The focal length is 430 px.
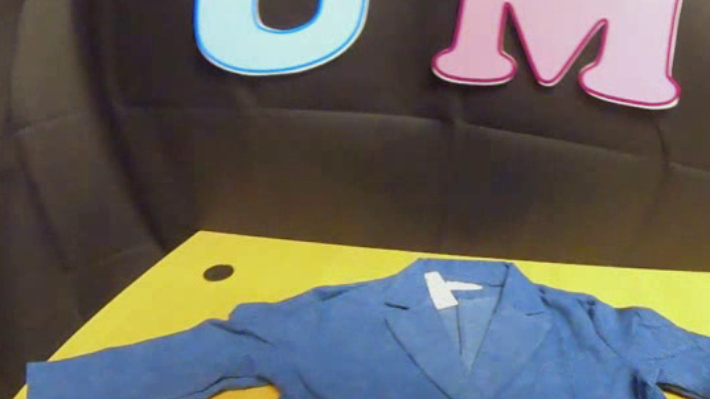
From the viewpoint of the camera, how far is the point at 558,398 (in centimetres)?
36.3

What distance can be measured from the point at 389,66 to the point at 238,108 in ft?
0.901

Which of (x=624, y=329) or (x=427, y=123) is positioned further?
(x=427, y=123)

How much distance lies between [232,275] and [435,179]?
1.272 ft

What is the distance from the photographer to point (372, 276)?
665mm

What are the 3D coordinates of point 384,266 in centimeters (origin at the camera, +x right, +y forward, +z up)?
(4.7, 69.7, -12.5)

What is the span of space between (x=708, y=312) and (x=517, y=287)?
1.050 feet

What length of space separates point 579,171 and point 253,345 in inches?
21.32

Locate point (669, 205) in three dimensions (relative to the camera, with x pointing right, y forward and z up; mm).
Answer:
(499, 543, 1)

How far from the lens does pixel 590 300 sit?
521 mm

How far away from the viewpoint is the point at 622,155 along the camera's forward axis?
1.765 ft

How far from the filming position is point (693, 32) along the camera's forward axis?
1.353 ft

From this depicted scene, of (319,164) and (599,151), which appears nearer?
(599,151)

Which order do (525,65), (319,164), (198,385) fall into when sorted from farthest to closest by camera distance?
(319,164), (525,65), (198,385)

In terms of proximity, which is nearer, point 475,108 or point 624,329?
point 624,329

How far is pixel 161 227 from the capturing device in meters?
0.902

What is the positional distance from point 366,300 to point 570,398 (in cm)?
31.3

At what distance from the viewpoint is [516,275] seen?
0.597 meters

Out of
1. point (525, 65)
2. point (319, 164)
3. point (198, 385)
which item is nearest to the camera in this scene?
point (198, 385)

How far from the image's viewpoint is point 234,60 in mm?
652

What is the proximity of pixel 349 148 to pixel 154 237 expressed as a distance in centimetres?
56.2

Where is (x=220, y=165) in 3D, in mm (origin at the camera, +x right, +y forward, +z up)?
(-259, 775, 75)

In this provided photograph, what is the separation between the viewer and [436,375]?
0.412 m
